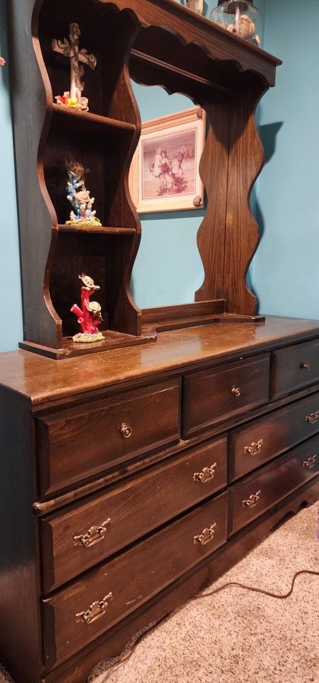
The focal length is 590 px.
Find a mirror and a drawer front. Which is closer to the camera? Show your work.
Mirror: at (164, 226), depth ≈ 216.9 cm
Drawer front: at (128, 511), depth ≈ 154.7 cm
Comparison: 154.7 < 216.9
Closer to the camera: drawer front
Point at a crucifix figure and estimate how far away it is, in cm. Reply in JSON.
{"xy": [74, 67], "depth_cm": 168.8}
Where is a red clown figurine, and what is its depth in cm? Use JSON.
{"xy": [88, 313], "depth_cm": 177.4}
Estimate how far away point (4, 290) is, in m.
1.70
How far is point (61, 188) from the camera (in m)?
1.77
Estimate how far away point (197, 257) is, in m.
2.34
